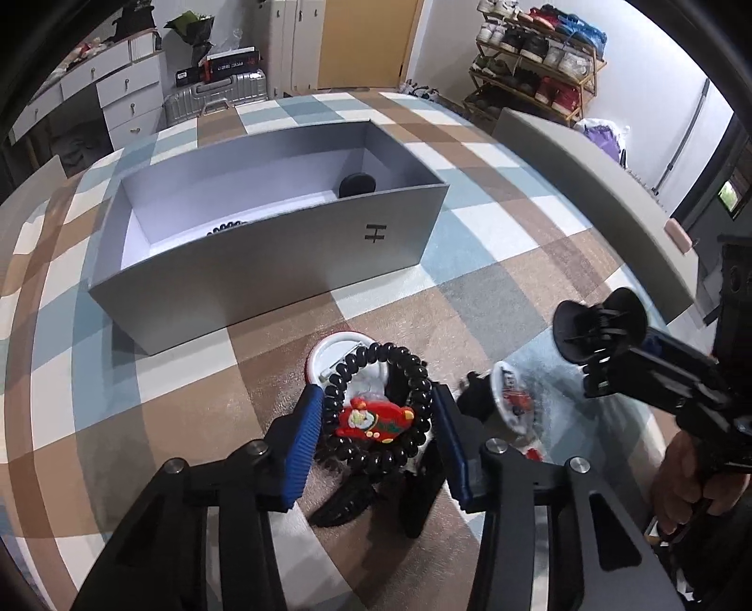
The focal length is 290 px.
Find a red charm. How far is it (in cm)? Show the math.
Location: (377, 421)
Opposite edges: (339, 414), (410, 425)
Span in pixels = √((410 − 339)² + (425 − 414)²) = 72 px
Physical span ≈ 2.9 cm
Distance = focal length × physical span ÷ span in pixels = 290 × 2.9 ÷ 72 = 11.7 cm
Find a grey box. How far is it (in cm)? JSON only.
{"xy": [170, 283], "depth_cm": 10.1}
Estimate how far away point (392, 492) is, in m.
0.12
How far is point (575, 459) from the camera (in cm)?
6.4
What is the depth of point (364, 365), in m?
0.13
